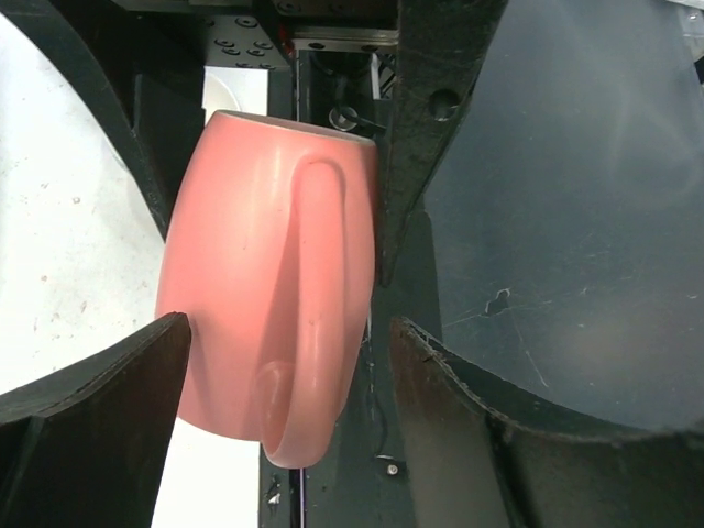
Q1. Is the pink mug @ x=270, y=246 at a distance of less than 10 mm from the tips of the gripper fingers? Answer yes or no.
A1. no

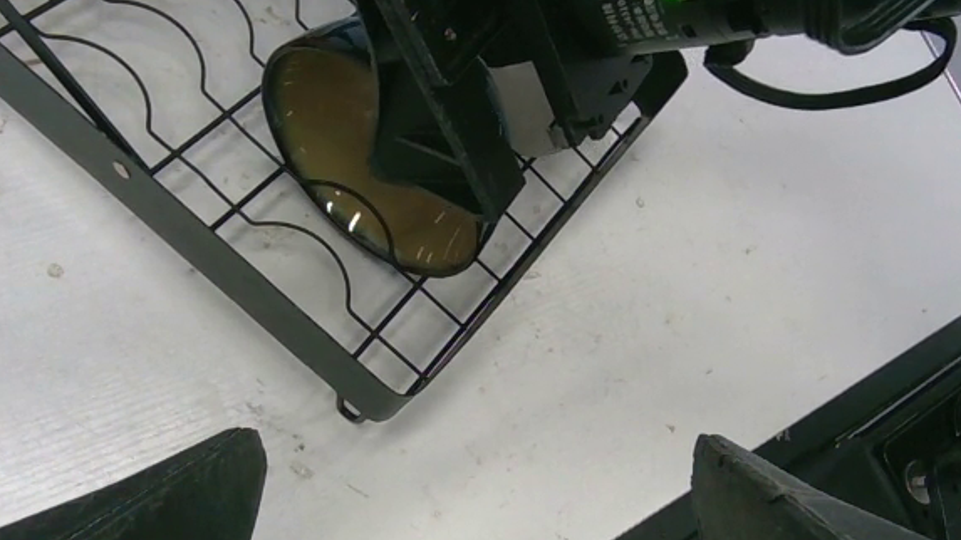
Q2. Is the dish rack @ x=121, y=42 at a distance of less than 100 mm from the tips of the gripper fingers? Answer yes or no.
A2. no

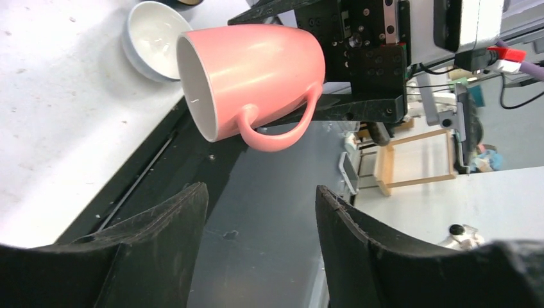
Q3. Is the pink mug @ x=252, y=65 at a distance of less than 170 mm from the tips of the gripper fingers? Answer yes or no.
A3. yes

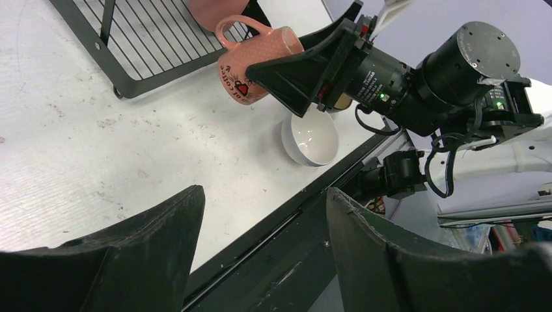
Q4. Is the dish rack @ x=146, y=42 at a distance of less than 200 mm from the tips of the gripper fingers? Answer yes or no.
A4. no

